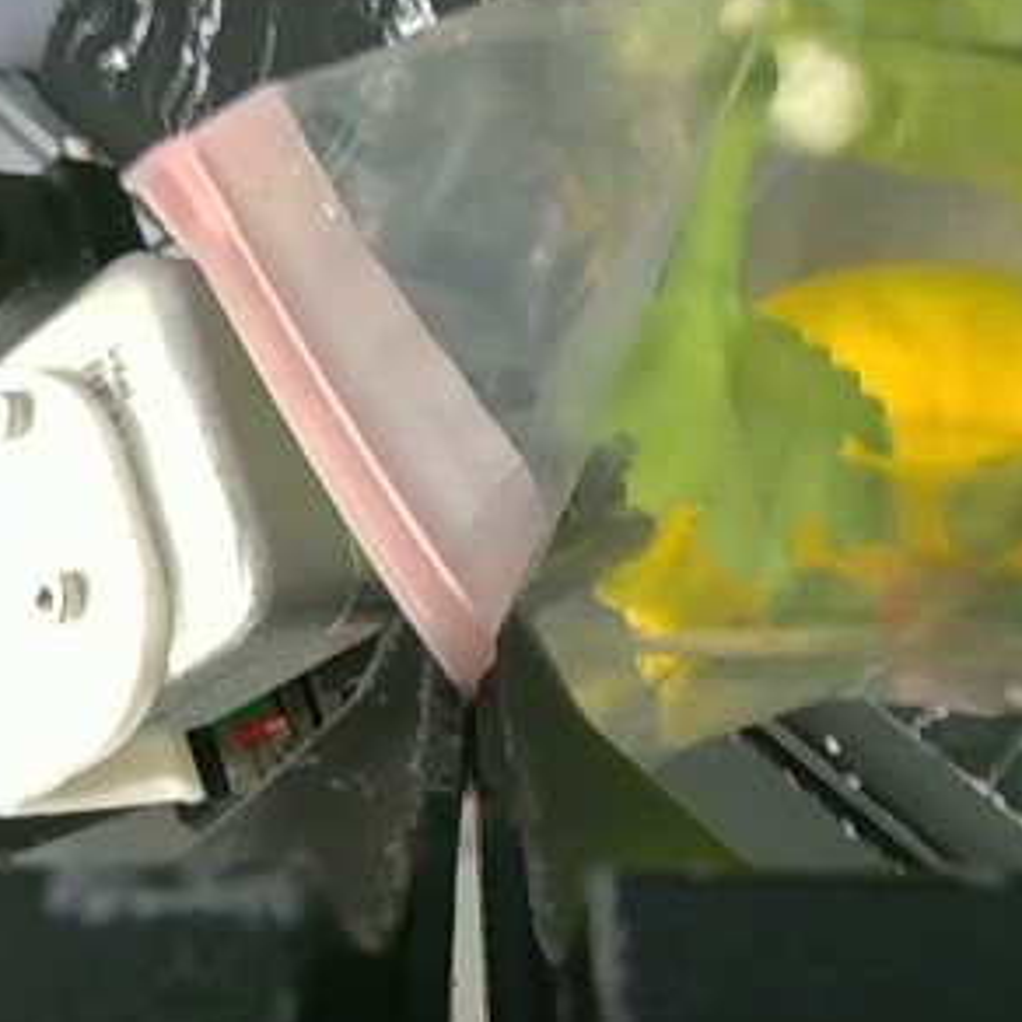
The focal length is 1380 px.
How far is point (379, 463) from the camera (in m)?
0.132
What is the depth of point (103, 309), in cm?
13.2
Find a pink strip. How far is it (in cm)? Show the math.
Pixel: (414, 460)
Edges: (294, 431), (432, 342)
Span in pixels = sqrt((432 - 294)^2 + (431 - 342)^2) = 164 px
Real span ≈ 1.7 cm
Depth = focal length * real span / span in pixels = 1380 * 1.7 / 164 = 14.3 cm
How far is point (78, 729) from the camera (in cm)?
13.1
